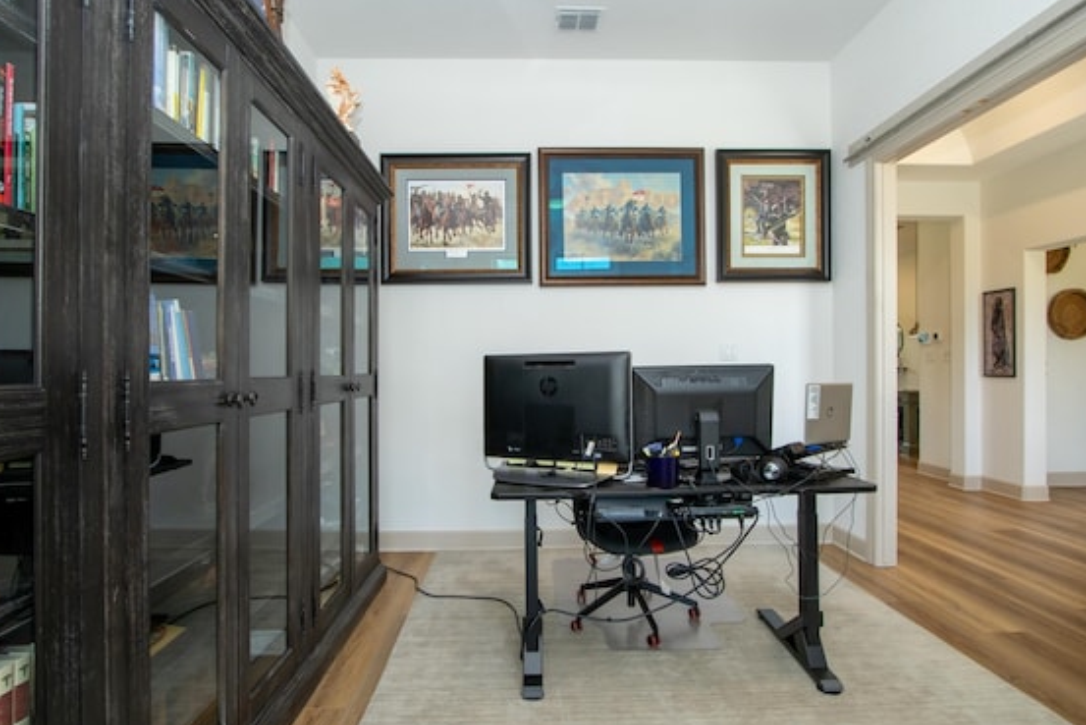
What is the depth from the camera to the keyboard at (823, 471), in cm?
207.8
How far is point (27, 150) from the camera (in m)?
0.95
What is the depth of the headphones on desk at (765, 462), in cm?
206.7
